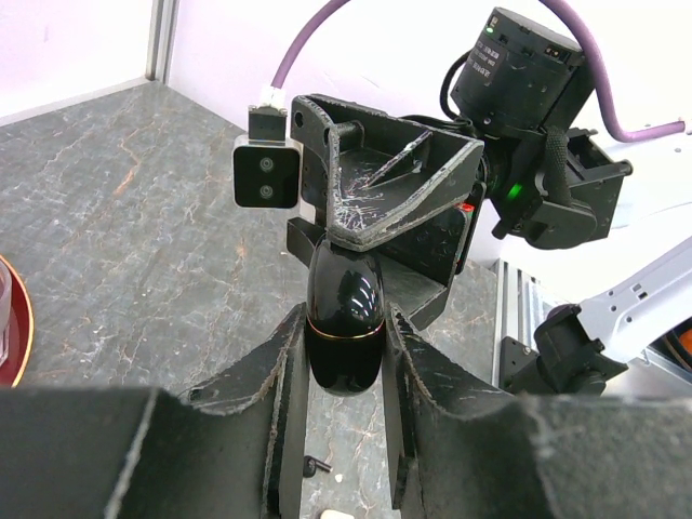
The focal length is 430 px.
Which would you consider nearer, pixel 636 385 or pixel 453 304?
pixel 453 304

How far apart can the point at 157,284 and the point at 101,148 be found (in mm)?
247

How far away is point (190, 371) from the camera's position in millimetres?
401

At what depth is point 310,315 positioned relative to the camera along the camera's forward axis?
121 millimetres

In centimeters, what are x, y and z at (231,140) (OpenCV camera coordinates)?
(-20.2, -20.4, 71.1)

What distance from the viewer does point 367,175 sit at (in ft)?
0.550

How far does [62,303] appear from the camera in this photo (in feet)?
1.299

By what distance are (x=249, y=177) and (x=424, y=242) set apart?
11.7cm

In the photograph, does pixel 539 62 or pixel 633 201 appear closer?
pixel 539 62

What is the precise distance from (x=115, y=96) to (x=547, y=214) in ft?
2.220

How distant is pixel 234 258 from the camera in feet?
1.720

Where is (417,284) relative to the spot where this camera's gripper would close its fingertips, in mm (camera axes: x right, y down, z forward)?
(33, -7, 52)

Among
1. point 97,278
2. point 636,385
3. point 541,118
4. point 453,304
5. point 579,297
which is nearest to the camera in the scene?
point 541,118

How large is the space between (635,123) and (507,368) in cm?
40.3

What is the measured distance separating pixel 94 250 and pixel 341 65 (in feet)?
1.514

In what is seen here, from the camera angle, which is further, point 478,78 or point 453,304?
point 453,304

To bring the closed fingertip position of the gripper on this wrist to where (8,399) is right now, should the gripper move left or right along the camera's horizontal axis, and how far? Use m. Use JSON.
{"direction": "left", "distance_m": 0.026}

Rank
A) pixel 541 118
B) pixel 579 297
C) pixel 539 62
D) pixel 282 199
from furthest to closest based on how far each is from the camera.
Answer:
pixel 579 297 → pixel 282 199 → pixel 541 118 → pixel 539 62

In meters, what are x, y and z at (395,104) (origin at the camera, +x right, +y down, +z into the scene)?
(0.070, -0.256, 0.690)

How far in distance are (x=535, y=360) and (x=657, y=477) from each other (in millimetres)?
539

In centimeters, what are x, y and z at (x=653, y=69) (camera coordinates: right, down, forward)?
(41.1, -26.1, 57.2)

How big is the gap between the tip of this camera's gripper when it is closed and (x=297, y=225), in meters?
0.105

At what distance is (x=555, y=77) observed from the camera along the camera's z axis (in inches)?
8.71

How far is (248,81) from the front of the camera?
0.741m

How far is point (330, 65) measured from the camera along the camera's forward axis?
0.687 meters

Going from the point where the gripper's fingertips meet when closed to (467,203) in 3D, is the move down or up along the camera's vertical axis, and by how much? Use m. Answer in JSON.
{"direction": "up", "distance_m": 0.045}

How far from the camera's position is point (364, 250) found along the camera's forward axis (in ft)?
0.427
